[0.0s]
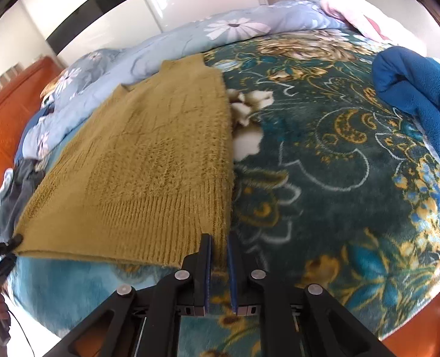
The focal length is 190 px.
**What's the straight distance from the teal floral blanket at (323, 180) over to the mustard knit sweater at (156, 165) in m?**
Approximately 0.159 metres.

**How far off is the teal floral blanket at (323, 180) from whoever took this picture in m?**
The teal floral blanket at (323, 180) sits about 0.146 metres away.

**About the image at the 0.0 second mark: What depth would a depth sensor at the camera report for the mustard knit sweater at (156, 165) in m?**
Approximately 0.180 metres.

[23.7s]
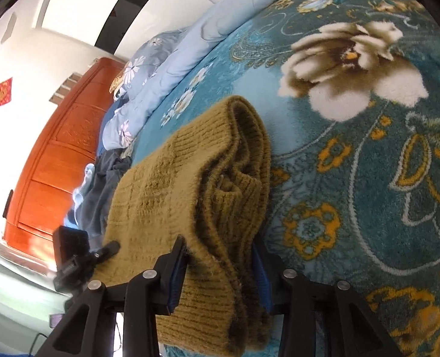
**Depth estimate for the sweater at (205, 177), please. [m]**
Close to 0.114 metres.

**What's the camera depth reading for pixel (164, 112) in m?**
Somewhere near 0.532 metres.

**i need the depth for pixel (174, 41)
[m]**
I'd estimate 1.117 metres.

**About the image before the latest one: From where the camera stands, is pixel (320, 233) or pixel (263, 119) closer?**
It looks like pixel (320, 233) is nearer.

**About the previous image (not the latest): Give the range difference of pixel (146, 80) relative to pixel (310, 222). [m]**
Pixel (146, 80) is 0.300 metres farther back.

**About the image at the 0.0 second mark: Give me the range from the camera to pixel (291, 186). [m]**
Approximately 0.153 metres.

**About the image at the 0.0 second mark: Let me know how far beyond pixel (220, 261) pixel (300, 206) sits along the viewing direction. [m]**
0.034 metres.

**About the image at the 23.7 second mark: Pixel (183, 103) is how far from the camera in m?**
The depth is 0.414 metres.

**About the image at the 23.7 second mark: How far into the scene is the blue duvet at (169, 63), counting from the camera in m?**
0.572 metres from the camera.

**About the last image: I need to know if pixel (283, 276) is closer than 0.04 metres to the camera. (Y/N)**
N

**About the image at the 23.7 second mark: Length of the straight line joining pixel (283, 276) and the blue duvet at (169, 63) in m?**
Estimated: 0.723 metres.

